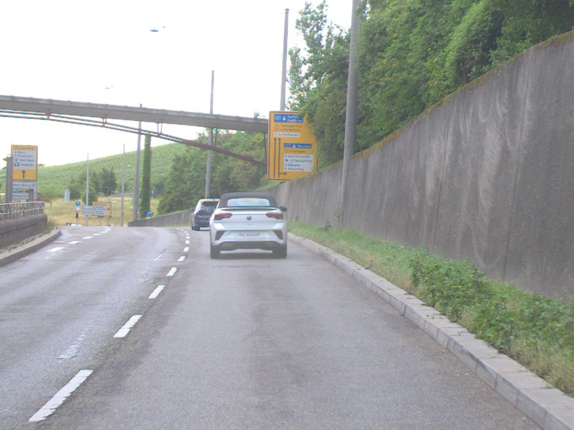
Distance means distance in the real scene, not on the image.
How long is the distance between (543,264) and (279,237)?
53.0 ft

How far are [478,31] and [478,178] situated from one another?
9.76 metres

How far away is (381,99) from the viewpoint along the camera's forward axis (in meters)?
55.5

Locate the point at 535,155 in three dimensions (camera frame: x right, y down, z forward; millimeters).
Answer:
(3304, -786, 20519)

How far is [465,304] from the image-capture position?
54.2ft

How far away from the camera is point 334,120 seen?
67.6 metres

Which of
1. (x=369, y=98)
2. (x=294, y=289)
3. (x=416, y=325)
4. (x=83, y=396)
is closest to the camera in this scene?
(x=83, y=396)

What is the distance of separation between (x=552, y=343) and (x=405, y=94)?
110 ft

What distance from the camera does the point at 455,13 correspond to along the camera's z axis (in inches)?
1601

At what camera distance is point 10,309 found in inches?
798

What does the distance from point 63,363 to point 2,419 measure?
3269mm

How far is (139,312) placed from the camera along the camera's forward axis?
19901 mm

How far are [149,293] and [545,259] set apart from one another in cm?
720

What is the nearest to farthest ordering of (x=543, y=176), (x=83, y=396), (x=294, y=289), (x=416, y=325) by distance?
(x=83, y=396)
(x=416, y=325)
(x=543, y=176)
(x=294, y=289)

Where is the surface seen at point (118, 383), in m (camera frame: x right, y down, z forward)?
(-1.38, 1.37, 12.74)

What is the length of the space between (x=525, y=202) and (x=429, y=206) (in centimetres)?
1111

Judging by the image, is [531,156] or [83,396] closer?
[83,396]

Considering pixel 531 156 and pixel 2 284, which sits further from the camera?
pixel 2 284

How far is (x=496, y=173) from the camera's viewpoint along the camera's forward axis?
2377 centimetres

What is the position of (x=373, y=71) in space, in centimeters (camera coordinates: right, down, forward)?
(297, -489, 5314)

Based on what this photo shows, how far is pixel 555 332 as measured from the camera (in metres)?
13.1

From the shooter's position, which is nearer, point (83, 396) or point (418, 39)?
point (83, 396)

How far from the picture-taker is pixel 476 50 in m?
34.7
